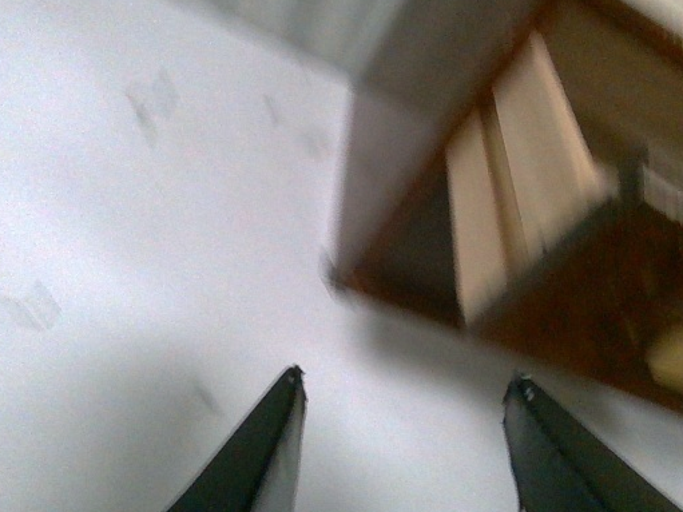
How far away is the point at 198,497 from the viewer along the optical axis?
0.224ft

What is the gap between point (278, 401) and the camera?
0.287ft

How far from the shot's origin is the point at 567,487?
76 mm

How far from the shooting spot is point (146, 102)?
1.122 ft

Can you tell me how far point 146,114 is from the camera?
0.335 metres

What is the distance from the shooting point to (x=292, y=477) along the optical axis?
93mm

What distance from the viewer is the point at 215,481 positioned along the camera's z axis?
0.232ft

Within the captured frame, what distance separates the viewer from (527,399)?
0.088m

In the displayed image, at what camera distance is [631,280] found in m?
0.123
